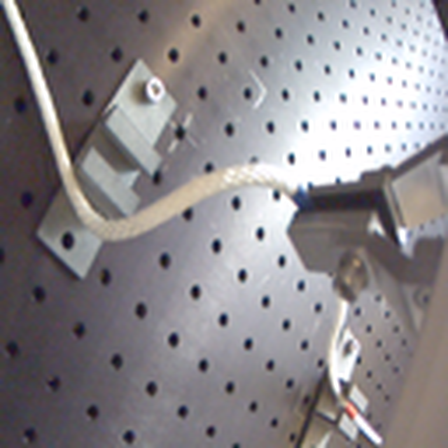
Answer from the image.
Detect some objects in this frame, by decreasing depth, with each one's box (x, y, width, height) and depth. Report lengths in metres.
- silver screw: [144, 77, 20, 28]; 0.185 m
- gray cable clip bracket: [38, 60, 137, 216]; 0.154 m

